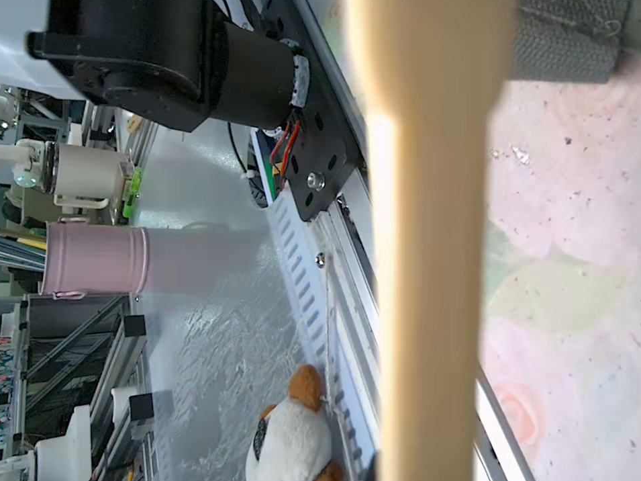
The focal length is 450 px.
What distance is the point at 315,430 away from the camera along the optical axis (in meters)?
0.289

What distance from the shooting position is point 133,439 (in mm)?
664

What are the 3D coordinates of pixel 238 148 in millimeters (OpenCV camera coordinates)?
(-75, -85, 460)

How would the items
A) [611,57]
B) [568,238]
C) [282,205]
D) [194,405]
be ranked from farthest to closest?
[194,405] > [282,205] > [568,238] > [611,57]

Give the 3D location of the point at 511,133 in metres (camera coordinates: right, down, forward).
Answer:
(0.088, -0.045, 0.192)

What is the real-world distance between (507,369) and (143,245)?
619 mm

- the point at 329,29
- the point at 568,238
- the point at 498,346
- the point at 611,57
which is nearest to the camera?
the point at 611,57

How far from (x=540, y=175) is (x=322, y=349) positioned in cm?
19.0

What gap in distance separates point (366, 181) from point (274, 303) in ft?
0.449

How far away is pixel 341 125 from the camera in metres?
0.299

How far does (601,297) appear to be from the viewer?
0.512ft

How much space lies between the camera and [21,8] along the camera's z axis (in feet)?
0.840

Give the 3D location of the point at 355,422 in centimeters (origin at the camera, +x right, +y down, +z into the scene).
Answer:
(2.4, 10.2, 28.3)

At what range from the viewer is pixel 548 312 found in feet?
0.573

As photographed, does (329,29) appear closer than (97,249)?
Yes

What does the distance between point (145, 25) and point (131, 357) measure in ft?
1.871

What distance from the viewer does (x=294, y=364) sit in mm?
348

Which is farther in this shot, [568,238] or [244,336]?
[244,336]

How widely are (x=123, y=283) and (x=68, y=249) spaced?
81 mm

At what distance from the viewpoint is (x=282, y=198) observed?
37.7 cm

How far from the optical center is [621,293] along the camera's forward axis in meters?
0.149

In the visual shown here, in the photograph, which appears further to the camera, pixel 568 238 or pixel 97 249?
pixel 97 249

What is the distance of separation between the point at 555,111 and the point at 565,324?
0.082 metres
